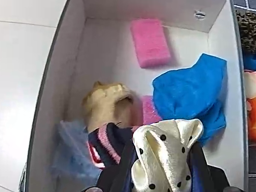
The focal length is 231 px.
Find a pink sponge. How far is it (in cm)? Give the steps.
Pixel: (149, 42)
Endpoints: (134, 46), (166, 38)
Apparent size = sqrt((166 - 134)^2 + (46 - 38)^2) = 33 px
True size ≈ 4.7 cm
Depth = focal length * true size / apparent size = 231 * 4.7 / 33 = 32.9 cm
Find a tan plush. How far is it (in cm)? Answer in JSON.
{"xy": [108, 102], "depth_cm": 24.9}
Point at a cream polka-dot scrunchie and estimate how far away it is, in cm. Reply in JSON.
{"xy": [164, 184], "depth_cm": 8.8}
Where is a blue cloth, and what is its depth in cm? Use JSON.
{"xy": [190, 94], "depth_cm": 25.5}
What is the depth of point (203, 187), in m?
0.081
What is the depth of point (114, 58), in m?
0.319
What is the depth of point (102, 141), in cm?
20.2
